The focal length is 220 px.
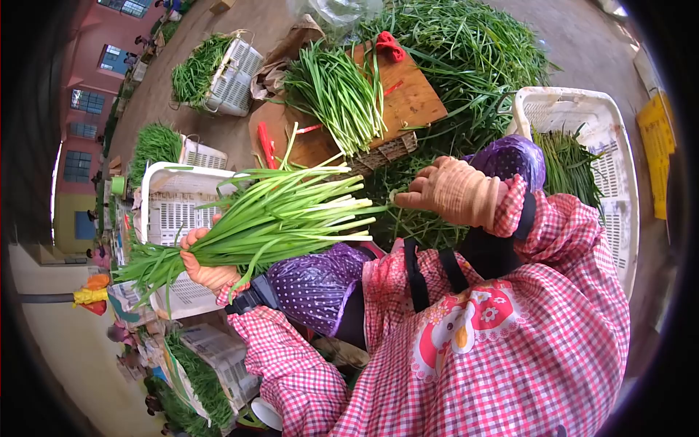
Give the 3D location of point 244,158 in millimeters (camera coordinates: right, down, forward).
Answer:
(-567, -269, 1169)

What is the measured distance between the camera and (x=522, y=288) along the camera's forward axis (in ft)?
0.669

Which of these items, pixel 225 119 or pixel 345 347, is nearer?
pixel 345 347

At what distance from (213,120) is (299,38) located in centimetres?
86.3

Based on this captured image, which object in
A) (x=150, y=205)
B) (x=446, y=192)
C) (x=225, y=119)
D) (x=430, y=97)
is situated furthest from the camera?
(x=225, y=119)

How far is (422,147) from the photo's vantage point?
74.3 centimetres

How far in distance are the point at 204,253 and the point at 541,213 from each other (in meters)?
0.486

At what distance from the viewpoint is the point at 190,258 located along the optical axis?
0.287 m

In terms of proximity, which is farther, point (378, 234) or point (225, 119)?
point (225, 119)

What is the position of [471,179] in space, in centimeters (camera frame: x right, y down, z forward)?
(16.0, -3.3, 24.7)

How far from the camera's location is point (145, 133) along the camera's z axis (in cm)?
83.3

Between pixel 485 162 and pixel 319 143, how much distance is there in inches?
17.53

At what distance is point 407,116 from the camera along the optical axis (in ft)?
1.751

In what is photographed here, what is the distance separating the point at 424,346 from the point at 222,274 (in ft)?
1.084

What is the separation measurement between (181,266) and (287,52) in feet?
3.753

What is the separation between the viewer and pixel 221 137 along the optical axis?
49.41 inches

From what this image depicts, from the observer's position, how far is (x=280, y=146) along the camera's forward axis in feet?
2.262

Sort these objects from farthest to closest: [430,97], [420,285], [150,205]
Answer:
[150,205] > [430,97] > [420,285]

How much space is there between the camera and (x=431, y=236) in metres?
0.709

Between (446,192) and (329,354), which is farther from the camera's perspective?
(329,354)

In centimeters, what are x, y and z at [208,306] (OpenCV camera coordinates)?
(-44.1, 32.9, 57.6)

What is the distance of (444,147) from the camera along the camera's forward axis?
701 mm

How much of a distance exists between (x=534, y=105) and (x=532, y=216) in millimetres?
460
